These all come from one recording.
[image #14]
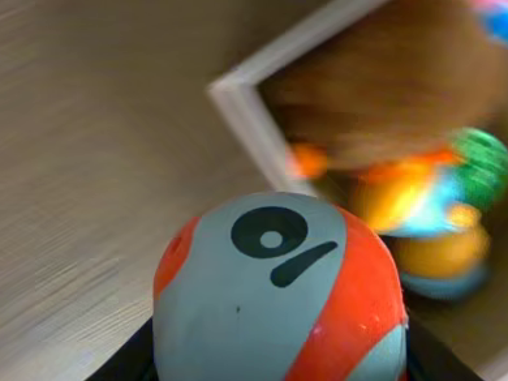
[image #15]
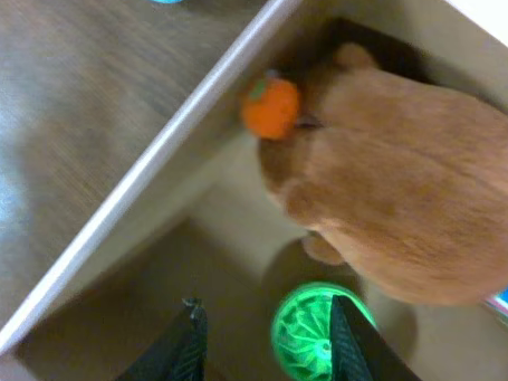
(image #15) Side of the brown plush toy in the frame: right.
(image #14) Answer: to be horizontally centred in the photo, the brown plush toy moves left.
